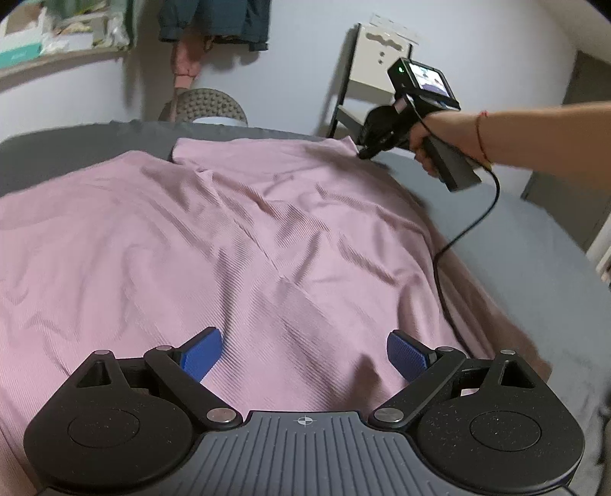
Query: What depth would a depth sensor at the camera report for the spot at pixel [553, 253]? Give it in centimetres.
Result: 47.2 cm
Query: Distance between the spot at pixel [471, 306] and the spot at pixel [214, 57] please
Give it in centimetres.
Result: 157.7 cm
Query: Please report the distance between the lens and the spot at pixel [214, 57]. Give it in centimetres.
Result: 114.2 cm
Query: Farther one, the spot at pixel [243, 347] or the spot at pixel [331, 118]?
Result: the spot at pixel [331, 118]
Query: Which one is deeper in the image, the spot at pixel [471, 306] or the spot at pixel [403, 44]?
Result: the spot at pixel [403, 44]
